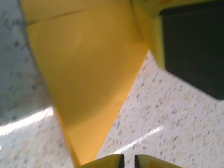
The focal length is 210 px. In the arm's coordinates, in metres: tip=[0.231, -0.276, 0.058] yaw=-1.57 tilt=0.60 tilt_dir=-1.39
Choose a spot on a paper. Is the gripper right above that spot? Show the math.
Paper: at (89, 66)
Where the gripper would land: (87, 119)
Gap right in the image ≈ 0.004 m
Gap up in the image ≈ 0.034 m
Image right, in the arm's axes = (cos(yaw), sin(yaw)) = (cos(-1.57), sin(-1.57)) = (0.001, -1.000)
Image up, in the arm's axes = (-sin(yaw), cos(yaw)) = (1.000, 0.001)
Move = gap right × image right + gap up × image up = 0.004 × (0.001, -1.000) + 0.034 × (1.000, 0.001) = (0.034, -0.004) m
Goal = tip + move = (0.231, -0.276) + (0.034, -0.004) = (0.265, -0.280) m
Length of the move = √(0.034² + (-0.004)²) = 0.034 m
Lined up (within 0.02 m)? 0.034 ≥ 0.02, so no
